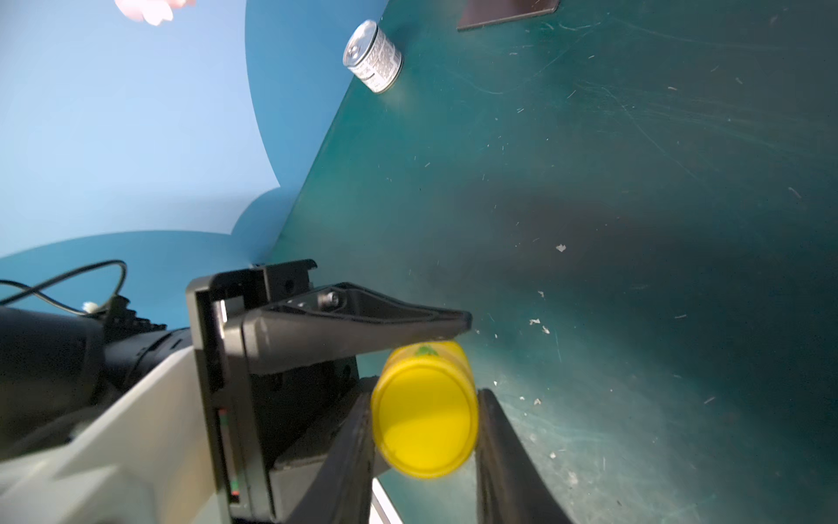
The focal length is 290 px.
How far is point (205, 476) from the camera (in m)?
0.109
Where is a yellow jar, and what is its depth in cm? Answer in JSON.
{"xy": [426, 356], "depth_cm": 8.5}
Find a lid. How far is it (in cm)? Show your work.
Position in the image: (424, 422)
Edge pixels: (372, 418), (477, 418)
Size in the image = 477 - 372 = 105 px
Actual size ≈ 3.0 cm
Depth = focal length × actual size / size in the image = 290 × 3.0 / 105 = 8.3 cm
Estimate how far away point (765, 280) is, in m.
0.167
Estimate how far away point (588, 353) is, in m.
0.208
